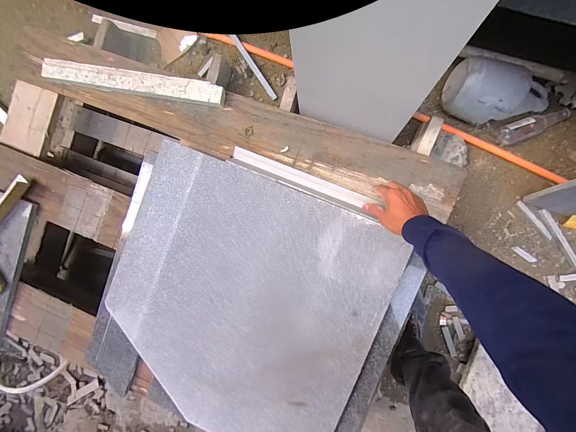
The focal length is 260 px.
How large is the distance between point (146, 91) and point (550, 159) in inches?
43.48

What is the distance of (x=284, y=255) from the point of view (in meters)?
0.589

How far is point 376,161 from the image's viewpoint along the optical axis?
0.578 meters

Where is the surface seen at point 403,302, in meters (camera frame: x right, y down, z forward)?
(0.249, 0.186, 0.569)

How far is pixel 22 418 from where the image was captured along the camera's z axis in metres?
1.186

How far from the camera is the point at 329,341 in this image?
1.910 ft

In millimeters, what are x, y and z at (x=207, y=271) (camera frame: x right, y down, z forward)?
(-189, 131, 618)

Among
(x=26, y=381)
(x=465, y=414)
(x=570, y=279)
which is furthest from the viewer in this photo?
(x=26, y=381)

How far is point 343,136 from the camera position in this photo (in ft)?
1.914

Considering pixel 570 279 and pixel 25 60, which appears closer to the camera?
pixel 25 60

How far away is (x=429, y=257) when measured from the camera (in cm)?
40.7

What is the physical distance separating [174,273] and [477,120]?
0.900 metres

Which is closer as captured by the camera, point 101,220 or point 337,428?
point 337,428

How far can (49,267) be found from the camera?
3.127 feet

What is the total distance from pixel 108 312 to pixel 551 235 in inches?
50.03

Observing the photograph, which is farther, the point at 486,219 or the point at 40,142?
the point at 486,219

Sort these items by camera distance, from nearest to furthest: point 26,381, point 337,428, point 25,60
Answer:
point 337,428
point 25,60
point 26,381

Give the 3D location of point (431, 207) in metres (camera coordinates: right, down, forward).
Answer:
(0.311, -0.018, 0.569)

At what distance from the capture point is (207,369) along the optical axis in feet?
2.067

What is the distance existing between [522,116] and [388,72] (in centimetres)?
51.1

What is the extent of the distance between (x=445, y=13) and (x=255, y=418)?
89.2cm

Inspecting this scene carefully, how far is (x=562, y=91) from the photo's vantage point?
0.704 meters

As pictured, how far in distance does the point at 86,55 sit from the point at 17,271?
0.605 metres
